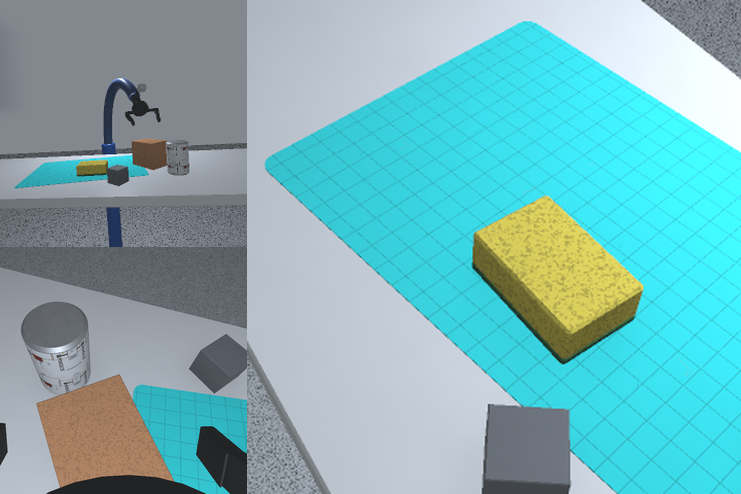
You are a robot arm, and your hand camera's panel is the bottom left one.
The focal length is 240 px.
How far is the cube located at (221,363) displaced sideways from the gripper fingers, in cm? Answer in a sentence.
The side-to-side move that centers the gripper on the cube located at (221,363) is 16 centimeters right.

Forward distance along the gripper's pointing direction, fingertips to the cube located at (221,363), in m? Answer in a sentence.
In the pointing direction, the distance still to close between the jaws and the cube located at (221,363) is 0.17 meters.

